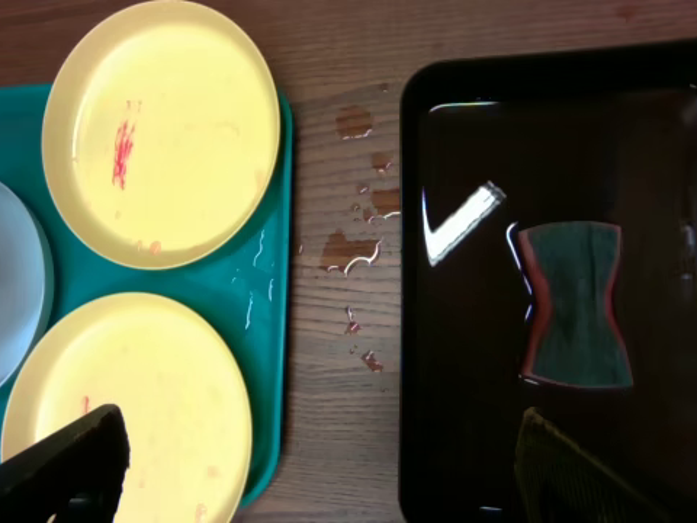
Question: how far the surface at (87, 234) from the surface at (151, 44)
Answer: ~5.7 in

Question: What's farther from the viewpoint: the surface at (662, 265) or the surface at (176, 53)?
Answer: the surface at (176, 53)

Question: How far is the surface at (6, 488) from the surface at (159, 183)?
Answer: ~12.0 in

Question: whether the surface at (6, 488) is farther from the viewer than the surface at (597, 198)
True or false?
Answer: false

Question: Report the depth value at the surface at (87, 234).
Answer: ~12.8 in

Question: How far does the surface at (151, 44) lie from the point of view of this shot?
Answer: ~13.1 in

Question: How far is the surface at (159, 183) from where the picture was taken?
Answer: ~13.2 in

